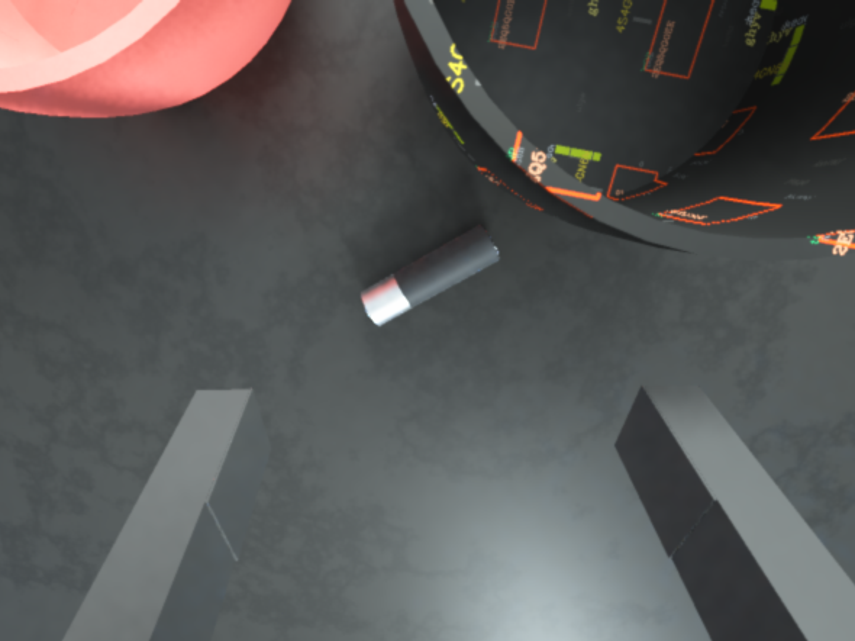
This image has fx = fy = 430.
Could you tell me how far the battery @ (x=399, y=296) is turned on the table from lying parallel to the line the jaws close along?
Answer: ~29 degrees
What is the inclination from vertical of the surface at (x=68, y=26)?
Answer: ~90 degrees
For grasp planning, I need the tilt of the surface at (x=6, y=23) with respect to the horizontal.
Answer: ~62 degrees
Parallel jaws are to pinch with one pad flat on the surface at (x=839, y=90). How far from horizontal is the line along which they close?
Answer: ~8 degrees
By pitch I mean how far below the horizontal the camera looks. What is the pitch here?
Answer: ~77 degrees
